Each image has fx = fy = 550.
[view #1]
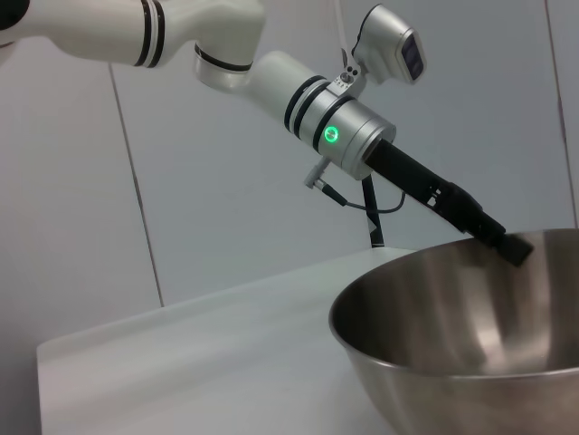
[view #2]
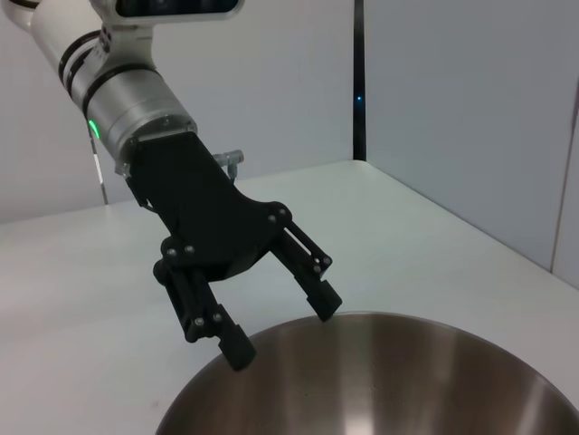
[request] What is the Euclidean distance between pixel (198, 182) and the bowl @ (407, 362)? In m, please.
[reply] 0.187 m
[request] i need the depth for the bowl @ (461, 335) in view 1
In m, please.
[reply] 0.458 m
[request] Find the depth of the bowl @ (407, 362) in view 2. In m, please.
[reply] 0.377 m
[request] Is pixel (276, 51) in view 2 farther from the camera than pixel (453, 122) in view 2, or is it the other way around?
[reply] Pixel (276, 51) in view 2
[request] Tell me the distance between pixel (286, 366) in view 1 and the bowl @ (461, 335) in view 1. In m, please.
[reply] 0.174 m
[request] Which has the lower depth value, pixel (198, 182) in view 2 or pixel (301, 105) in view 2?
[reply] Pixel (198, 182) in view 2
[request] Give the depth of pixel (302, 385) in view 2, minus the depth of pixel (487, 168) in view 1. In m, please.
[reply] -0.391 m
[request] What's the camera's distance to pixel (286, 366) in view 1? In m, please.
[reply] 0.538 m
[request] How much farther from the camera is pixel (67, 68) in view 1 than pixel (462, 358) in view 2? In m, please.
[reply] 0.440 m
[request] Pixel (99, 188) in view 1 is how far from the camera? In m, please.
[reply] 0.829 m
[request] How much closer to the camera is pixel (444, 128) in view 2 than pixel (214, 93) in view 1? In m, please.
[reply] 0.183 m
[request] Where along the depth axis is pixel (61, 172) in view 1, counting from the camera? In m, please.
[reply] 0.807 m
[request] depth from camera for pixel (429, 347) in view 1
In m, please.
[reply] 0.452 m
